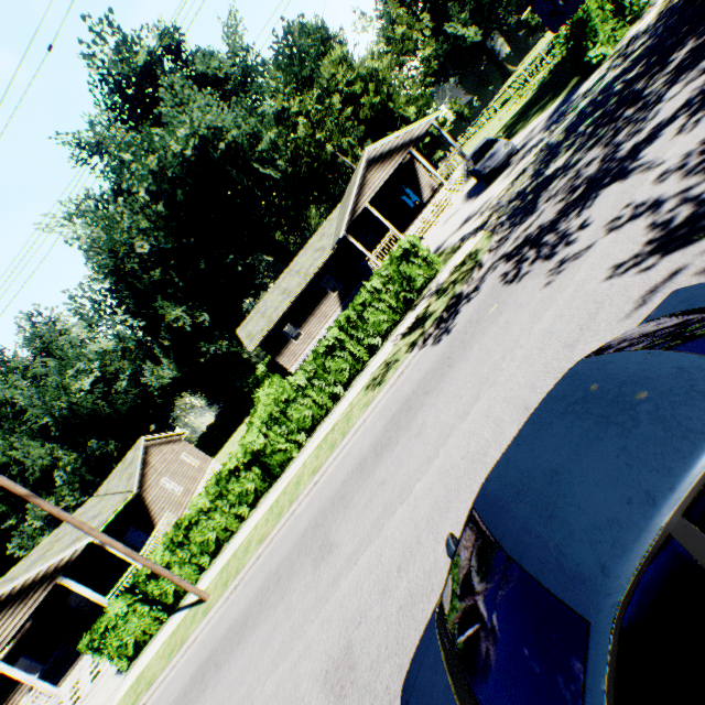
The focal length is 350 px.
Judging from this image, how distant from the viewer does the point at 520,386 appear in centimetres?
592

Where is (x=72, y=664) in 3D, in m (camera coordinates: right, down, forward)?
(-16.18, 18.02, 20.34)

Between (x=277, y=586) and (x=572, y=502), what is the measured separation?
27.4 ft

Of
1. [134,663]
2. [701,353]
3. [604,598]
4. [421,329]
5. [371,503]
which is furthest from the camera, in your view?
[134,663]

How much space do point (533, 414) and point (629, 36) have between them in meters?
20.4

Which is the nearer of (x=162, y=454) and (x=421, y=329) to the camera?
(x=421, y=329)

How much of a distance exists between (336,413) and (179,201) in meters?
33.9

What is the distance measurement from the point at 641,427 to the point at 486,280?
8.81 metres

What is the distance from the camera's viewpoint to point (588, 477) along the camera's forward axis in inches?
84.5

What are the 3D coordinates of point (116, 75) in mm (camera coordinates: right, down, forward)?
(-27818, -32616, 41500)

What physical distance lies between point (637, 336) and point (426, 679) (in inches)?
127

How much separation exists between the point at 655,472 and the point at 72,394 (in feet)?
203

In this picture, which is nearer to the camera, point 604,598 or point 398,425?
point 604,598

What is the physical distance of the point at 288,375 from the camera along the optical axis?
109 feet

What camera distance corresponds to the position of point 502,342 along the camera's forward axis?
729 cm

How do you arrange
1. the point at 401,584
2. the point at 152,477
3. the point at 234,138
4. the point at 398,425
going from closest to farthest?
the point at 401,584 < the point at 398,425 < the point at 152,477 < the point at 234,138

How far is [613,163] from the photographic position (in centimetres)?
846

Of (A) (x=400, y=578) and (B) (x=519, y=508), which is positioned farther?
(A) (x=400, y=578)

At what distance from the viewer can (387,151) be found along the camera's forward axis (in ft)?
79.0

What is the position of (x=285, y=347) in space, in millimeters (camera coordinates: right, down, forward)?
(-5444, -405, 28797)

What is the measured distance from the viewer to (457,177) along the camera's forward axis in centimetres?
2523

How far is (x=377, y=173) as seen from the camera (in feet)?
78.9

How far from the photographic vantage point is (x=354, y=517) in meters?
7.54
